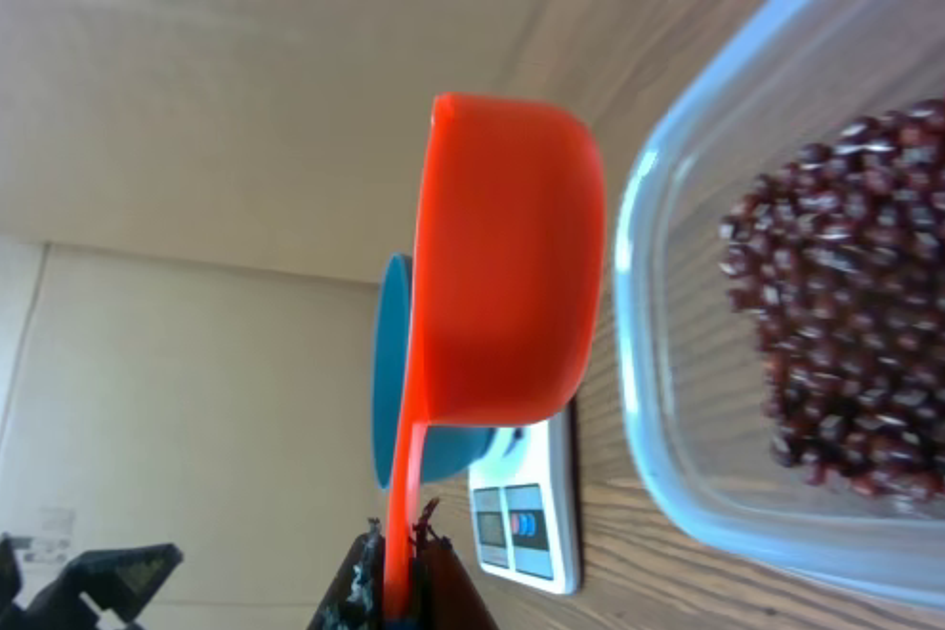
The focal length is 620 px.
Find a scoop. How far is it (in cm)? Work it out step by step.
Pixel: (510, 222)
Endpoints: (407, 355), (582, 373)
Size in the image = sqrt((582 - 407)**2 + (373 - 355)**2) = 176 px
True size ~ 2.8 cm
Distance = focal length * true size / size in the image = 620 * 2.8 / 176 = 9.9 cm
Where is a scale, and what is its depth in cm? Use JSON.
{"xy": [524, 497], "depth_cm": 39.3}
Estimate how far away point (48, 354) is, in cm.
113.4
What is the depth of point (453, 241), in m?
0.094
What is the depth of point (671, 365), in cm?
17.7
